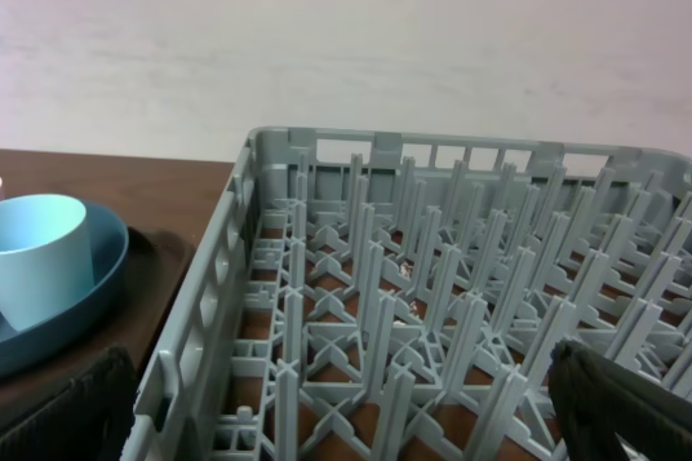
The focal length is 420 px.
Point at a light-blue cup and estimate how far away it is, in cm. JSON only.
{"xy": [34, 258], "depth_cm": 26.2}
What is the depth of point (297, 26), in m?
0.521
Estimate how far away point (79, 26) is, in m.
0.521
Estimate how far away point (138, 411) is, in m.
0.117
